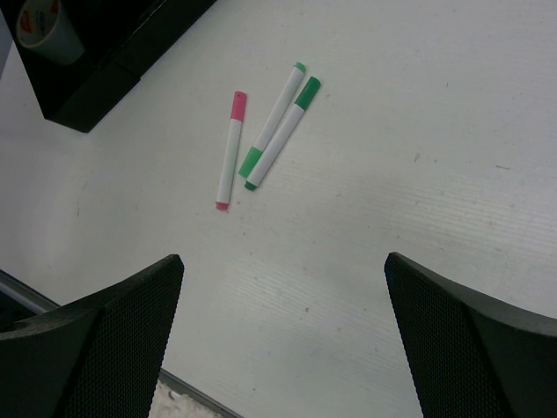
Q: So how far away from us is the pink pen at (230, 151) in this picture?
1) 348 millimeters
2) 114 millimeters
3) 165 millimeters
4) 240 millimeters
A: 1
Q: How far is the spot at pixel (36, 330) away from the pink pen at (230, 151)?
1) 192 millimeters
2) 290 millimeters
3) 438 millimeters
4) 661 millimeters
A: 2
Q: what is distance of the spot at pixel (342, 138) to the camera
1) 312 millimeters
2) 497 millimeters
3) 793 millimeters
A: 1
Q: Is the spot at pixel (236, 191) further back in the scene than the spot at pixel (36, 330)?
1) Yes
2) No
A: 1
Q: Along the viewing direction, how far away is the spot at pixel (323, 268)?
1) 302 millimeters
2) 142 millimeters
A: 1
Q: what depth is the spot at pixel (246, 72) at
1) 364 millimeters
2) 540 millimeters
A: 1
Q: What distance is the spot at pixel (276, 90) from the camera at?
1) 347 millimeters
2) 169 millimeters
A: 1
